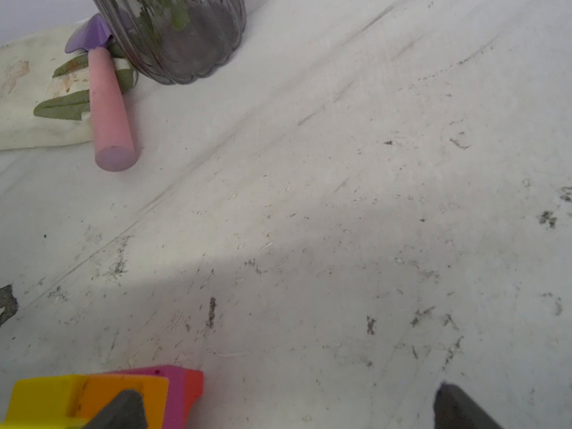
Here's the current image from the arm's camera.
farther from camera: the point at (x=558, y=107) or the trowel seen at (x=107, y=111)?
The trowel seen at (x=107, y=111)
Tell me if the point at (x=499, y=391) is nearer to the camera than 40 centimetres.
Yes
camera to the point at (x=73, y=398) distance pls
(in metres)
0.132 metres
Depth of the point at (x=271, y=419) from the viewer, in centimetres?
16.6 centimetres
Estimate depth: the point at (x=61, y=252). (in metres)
0.240 metres
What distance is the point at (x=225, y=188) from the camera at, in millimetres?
225 millimetres
